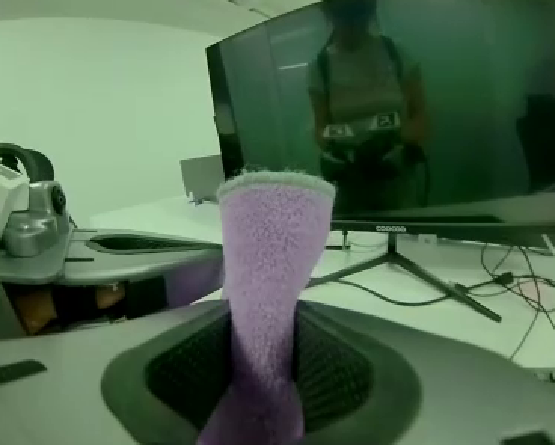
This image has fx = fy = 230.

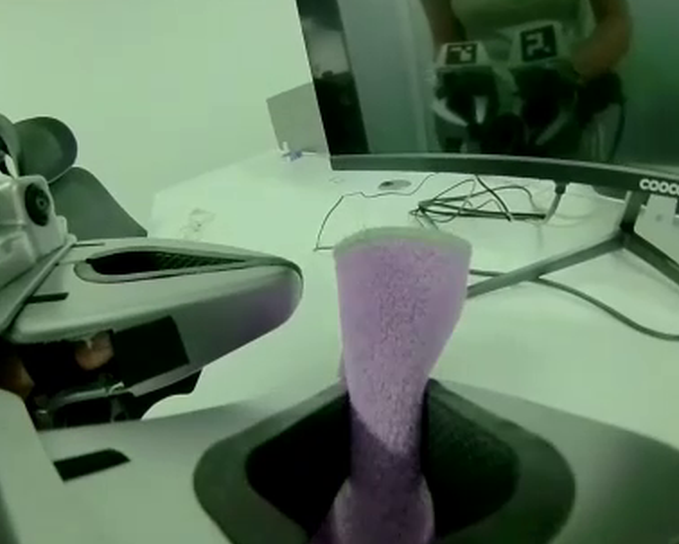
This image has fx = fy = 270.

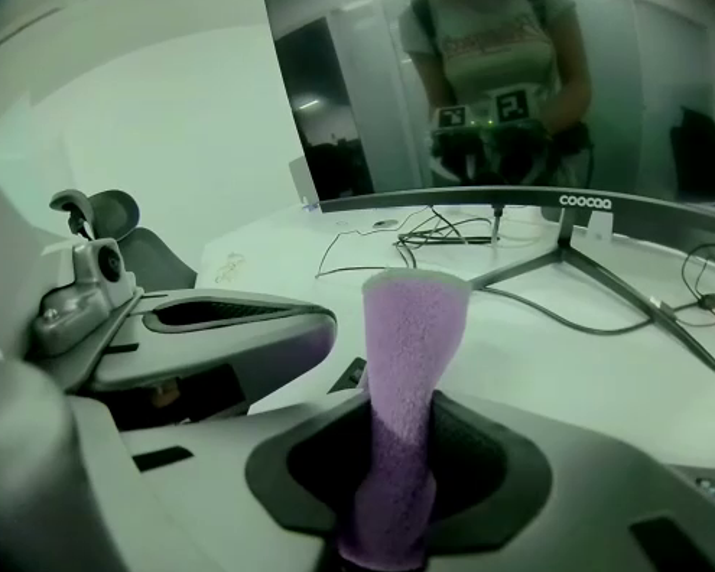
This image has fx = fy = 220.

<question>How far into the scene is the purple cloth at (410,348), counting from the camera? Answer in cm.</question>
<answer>9 centimetres</answer>
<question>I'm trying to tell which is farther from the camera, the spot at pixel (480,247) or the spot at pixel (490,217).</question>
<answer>the spot at pixel (490,217)</answer>
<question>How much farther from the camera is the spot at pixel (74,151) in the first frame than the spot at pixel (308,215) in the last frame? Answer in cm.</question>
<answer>49 centimetres</answer>
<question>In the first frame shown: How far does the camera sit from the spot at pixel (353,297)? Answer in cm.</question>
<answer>36 centimetres</answer>
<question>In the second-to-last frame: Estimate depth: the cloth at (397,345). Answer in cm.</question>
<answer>9 centimetres</answer>
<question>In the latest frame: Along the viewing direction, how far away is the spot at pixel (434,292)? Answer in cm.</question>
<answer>10 centimetres</answer>
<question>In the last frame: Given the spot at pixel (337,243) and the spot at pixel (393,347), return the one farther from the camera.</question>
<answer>the spot at pixel (337,243)</answer>
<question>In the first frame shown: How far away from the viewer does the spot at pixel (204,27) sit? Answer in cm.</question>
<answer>210 centimetres</answer>
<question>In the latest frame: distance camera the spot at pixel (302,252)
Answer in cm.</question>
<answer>52 centimetres</answer>
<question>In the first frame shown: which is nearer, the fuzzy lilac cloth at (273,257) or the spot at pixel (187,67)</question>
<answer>the fuzzy lilac cloth at (273,257)</answer>
